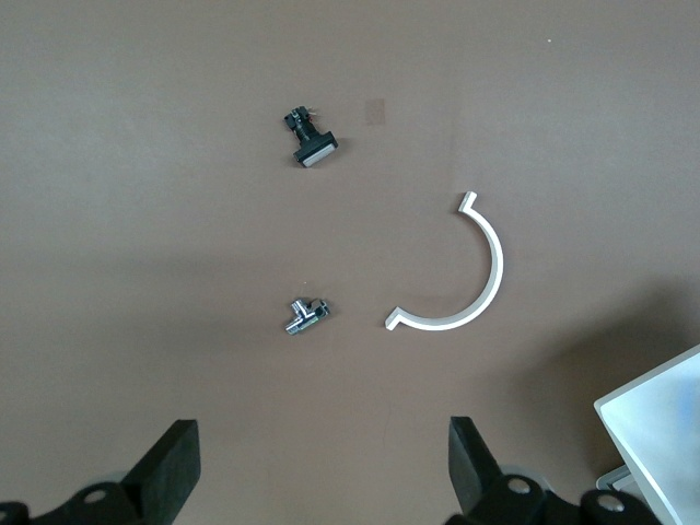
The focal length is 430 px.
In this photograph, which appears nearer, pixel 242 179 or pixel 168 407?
pixel 242 179

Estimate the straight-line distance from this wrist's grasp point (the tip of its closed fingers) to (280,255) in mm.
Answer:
383

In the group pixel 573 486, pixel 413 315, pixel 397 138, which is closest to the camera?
pixel 397 138

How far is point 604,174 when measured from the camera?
50.6cm

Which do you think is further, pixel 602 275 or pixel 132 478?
pixel 602 275

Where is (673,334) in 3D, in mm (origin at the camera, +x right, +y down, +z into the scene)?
(408, 85, 536)

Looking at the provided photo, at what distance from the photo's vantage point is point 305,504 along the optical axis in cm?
58.9

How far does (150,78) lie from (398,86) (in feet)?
0.966

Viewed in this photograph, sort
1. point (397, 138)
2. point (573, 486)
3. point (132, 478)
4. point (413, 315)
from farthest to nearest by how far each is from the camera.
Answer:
point (573, 486) > point (413, 315) > point (397, 138) > point (132, 478)

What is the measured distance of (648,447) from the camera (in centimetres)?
40.9

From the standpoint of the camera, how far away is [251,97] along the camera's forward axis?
19.70 inches

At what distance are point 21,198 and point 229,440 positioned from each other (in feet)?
1.340

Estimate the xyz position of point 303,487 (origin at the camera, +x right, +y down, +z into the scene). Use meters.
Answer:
(-0.069, 0.305, 0.584)

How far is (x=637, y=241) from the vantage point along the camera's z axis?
1.698 feet

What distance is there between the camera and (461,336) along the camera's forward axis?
21.38 inches

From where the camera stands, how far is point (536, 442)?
1.853ft

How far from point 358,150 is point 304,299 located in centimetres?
19.5

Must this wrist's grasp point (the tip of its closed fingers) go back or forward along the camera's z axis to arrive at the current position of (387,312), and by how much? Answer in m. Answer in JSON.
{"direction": "forward", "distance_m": 0.376}

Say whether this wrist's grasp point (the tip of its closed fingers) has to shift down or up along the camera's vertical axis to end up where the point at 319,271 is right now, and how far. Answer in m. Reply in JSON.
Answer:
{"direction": "up", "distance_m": 0.057}

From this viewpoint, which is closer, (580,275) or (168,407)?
(580,275)

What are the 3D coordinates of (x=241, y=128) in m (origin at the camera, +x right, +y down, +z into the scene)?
(-0.135, -0.166, 0.506)

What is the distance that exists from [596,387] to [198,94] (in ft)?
2.041

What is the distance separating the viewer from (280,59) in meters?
0.492

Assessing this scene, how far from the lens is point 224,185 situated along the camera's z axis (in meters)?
0.518

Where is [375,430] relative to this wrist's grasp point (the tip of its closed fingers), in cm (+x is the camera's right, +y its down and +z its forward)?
(4.0, 15.7, 40.3)

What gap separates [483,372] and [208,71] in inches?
19.85

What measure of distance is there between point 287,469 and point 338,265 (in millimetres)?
295
